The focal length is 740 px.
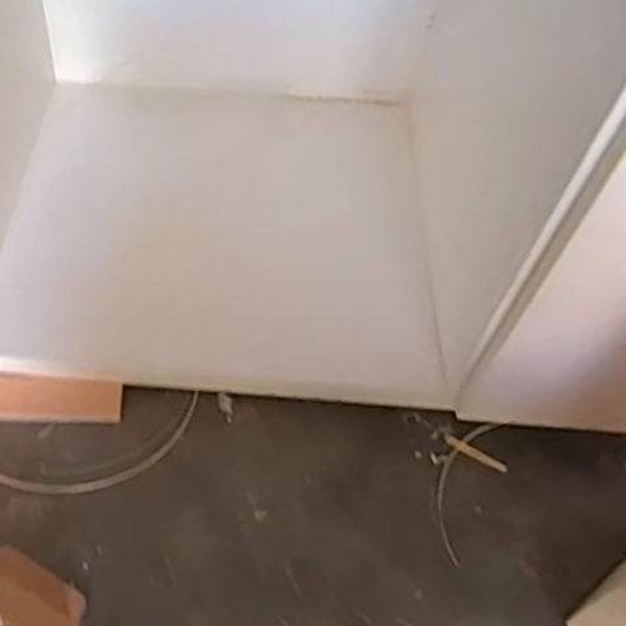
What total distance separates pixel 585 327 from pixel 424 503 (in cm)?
25.9

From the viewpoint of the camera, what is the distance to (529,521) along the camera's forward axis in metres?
0.896

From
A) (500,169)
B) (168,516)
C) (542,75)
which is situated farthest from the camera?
(500,169)

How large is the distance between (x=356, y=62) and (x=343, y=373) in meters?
0.472

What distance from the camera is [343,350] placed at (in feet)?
2.997

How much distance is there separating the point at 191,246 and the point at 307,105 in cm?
31.0

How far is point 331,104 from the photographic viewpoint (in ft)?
3.644

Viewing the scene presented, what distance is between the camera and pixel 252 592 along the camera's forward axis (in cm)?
79.7

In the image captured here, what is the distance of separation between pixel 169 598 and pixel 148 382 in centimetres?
24.2

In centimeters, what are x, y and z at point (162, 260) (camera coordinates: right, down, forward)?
(-19.2, -6.7, 92.1)

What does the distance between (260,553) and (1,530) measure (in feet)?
0.911

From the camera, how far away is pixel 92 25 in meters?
0.994

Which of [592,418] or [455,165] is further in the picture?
[455,165]

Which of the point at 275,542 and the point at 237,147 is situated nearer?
the point at 275,542

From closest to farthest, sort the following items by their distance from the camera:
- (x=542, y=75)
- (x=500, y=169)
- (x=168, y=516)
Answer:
(x=168, y=516)
(x=542, y=75)
(x=500, y=169)

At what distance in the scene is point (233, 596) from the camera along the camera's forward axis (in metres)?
0.792

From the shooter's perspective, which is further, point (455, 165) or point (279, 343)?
point (455, 165)

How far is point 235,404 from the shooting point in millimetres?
898

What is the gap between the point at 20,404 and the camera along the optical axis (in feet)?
2.796

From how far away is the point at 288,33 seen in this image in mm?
1026

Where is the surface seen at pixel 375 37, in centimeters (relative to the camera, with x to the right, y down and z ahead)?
(9.0, -39.7, 104.5)

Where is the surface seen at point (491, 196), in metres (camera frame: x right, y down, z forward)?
(0.235, -0.158, 1.018)

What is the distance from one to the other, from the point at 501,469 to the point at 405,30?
1.957 feet
